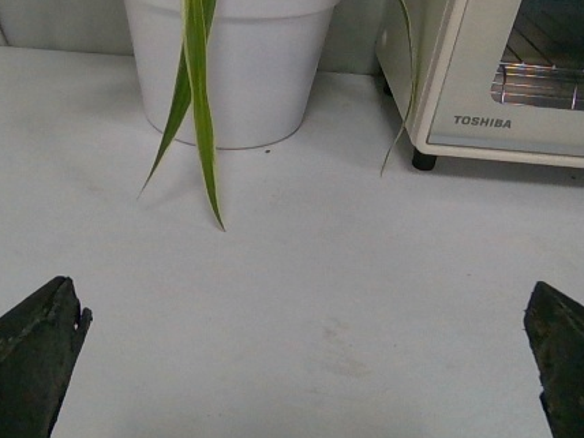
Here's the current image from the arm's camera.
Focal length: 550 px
What is the depth value of the spot at (396,158)?
=> Maybe 444 millimetres.
Compare the depth of the spot at (172,370) and the spot at (18,145); which is closer to the camera?
=> The spot at (172,370) is closer to the camera.
I'd like the distance from the camera to the spot at (337,411).
=> 250 millimetres.
What's the camera's distance to the spot at (3,206)?
=> It's roughly 338 millimetres from the lens.
how far away is the spot at (375,247) from the camera in this shot
=> I'd estimate 350 millimetres.
From this vantage point, how far off is the spot at (550,188)?
=> The spot at (550,188) sits about 432 millimetres away.
